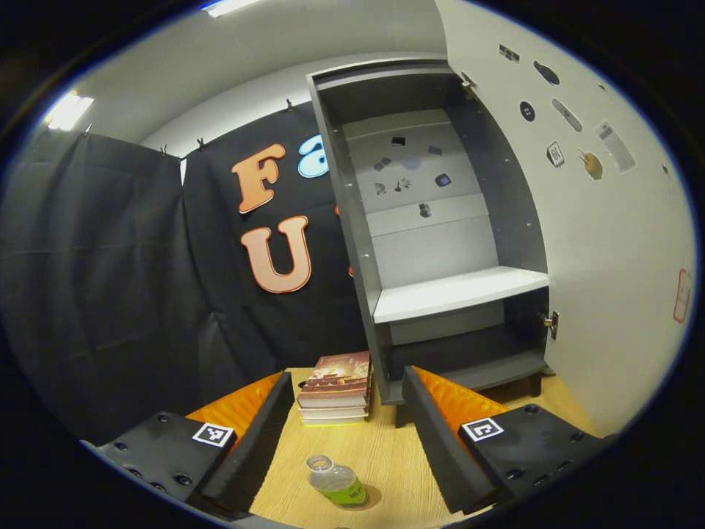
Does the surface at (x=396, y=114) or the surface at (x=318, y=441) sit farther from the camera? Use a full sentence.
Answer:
Checking the surface at (x=396, y=114) against the surface at (x=318, y=441), the farther from the camera turns out to be the surface at (x=396, y=114).
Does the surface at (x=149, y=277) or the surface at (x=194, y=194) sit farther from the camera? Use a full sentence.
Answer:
Checking the surface at (x=149, y=277) against the surface at (x=194, y=194), the farther from the camera turns out to be the surface at (x=194, y=194).
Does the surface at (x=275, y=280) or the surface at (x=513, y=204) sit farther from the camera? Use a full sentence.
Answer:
Checking the surface at (x=275, y=280) against the surface at (x=513, y=204), the farther from the camera turns out to be the surface at (x=275, y=280).
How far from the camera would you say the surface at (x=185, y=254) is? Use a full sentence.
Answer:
Measured from the camera, the surface at (x=185, y=254) is 87.6 centimetres away.
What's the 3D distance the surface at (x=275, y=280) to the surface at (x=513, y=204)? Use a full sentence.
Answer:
Going straight from the surface at (x=275, y=280) to the surface at (x=513, y=204) covers 86.8 centimetres.
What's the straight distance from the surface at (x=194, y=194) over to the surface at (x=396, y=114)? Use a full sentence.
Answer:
Measured in 3D, the distance from the surface at (x=194, y=194) to the surface at (x=396, y=114) is 99.8 centimetres.
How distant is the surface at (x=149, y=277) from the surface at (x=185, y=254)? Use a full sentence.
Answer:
Going straight from the surface at (x=185, y=254) to the surface at (x=149, y=277) covers 23.9 centimetres.
